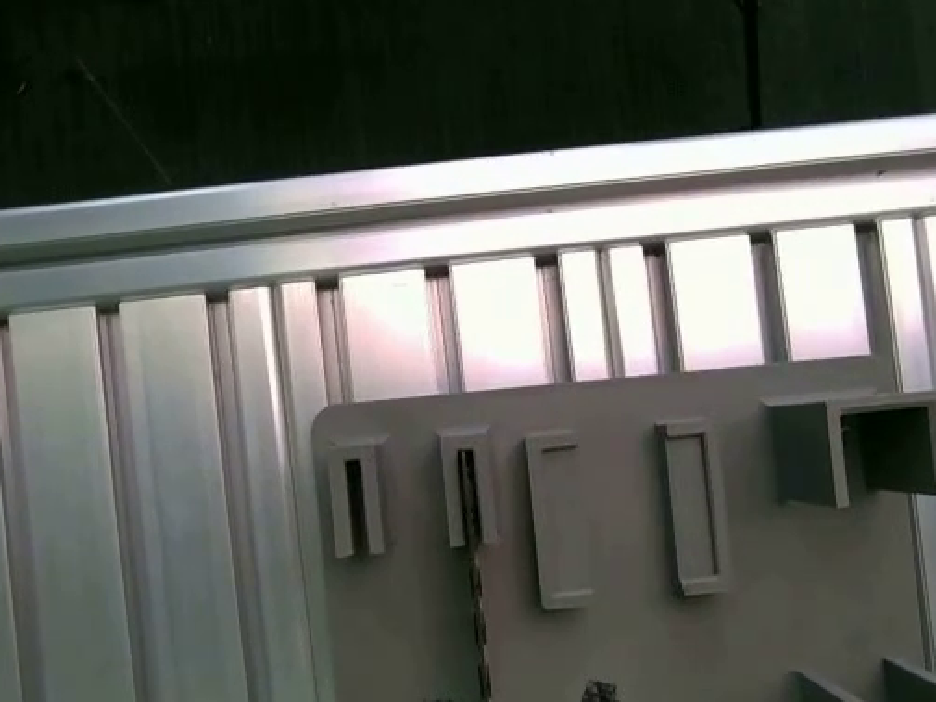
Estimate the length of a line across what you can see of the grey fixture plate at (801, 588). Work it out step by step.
Physical size ≈ 20.6 cm
Edges: (335, 638), (916, 584)
Size in pixels = √((916 − 335)² + (638 − 584)²) = 584 px
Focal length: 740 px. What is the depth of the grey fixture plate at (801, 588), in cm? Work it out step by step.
Distance from the camera = focal length × physical size / size in pixels = 740 × 20.6 / 584 = 26.1 cm
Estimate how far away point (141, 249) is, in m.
0.268
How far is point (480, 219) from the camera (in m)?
0.264
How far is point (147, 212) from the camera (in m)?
0.260
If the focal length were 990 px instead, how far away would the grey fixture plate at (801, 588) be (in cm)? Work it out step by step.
Distance from the camera = focal length × physical size / size in pixels = 990 × 20.6 / 584 = 34.9 cm
